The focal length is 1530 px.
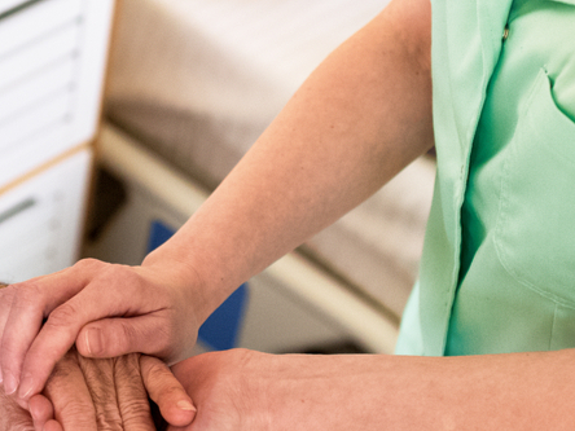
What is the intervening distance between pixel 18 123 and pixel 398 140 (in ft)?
2.58

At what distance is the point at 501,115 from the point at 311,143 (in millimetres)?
224

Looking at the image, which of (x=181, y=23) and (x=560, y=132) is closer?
(x=560, y=132)

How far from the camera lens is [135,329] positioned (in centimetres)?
121

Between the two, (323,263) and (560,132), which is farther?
(323,263)

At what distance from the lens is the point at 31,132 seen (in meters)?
1.99

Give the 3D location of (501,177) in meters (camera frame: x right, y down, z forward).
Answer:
(0.15, -0.03, 1.08)

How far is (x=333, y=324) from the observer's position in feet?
6.59

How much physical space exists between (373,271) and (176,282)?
2.53 feet

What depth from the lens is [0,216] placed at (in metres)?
2.08

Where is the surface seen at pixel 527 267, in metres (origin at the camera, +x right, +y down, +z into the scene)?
(0.17, 0.04, 1.11)

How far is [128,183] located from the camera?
2178 millimetres

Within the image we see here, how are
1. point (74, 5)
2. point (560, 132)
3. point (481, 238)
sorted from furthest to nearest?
point (74, 5) > point (481, 238) > point (560, 132)

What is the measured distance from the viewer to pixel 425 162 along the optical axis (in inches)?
79.8

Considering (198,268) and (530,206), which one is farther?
(198,268)

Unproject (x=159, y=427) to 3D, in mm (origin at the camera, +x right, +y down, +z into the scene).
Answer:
(-102, 169, 1209)

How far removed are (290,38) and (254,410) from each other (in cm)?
105

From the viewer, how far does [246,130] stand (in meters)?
2.04

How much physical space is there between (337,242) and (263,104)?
21 cm

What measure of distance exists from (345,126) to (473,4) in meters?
0.20

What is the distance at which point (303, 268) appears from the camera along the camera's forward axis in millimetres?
2027

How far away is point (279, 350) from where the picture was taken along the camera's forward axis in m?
2.11

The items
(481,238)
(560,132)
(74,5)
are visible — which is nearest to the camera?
(560,132)
